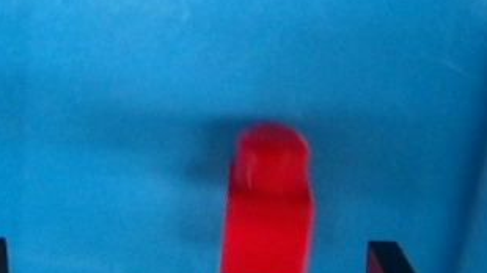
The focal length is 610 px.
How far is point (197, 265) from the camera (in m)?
0.255
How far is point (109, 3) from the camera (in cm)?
23.1
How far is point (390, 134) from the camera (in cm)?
23.9
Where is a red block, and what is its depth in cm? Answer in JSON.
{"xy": [270, 209], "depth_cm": 20.8}
